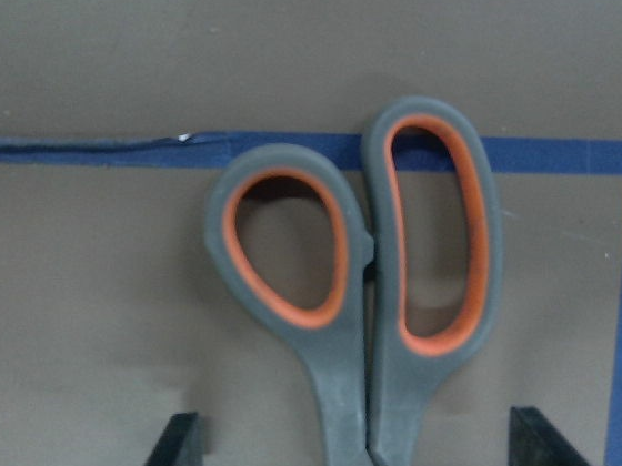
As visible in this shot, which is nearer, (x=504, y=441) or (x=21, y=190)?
(x=21, y=190)

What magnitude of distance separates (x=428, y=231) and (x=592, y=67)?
0.066 metres

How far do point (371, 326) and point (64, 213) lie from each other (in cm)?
8.7

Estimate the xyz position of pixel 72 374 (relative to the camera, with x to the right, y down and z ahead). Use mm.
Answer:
(-64, 38, 139)

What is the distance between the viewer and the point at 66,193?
0.439 ft

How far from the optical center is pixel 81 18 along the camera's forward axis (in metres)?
0.130

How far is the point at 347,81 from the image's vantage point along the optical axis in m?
0.138

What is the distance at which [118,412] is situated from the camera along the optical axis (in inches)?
5.58

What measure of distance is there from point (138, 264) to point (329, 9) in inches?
3.32

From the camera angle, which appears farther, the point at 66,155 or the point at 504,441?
the point at 504,441

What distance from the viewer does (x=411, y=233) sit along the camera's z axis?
145mm

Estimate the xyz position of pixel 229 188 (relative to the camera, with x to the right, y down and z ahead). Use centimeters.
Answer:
(-2.1, -1.2, 13.3)

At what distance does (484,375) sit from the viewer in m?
0.152

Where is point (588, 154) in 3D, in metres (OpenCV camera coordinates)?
(0.080, -0.023, 0.148)

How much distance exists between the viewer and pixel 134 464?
144 millimetres

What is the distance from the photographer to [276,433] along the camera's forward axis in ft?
0.483

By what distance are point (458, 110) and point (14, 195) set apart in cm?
11.9

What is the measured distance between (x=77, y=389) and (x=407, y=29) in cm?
13.2

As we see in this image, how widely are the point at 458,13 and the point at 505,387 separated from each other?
10.8 centimetres

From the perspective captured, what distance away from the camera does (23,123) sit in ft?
0.430
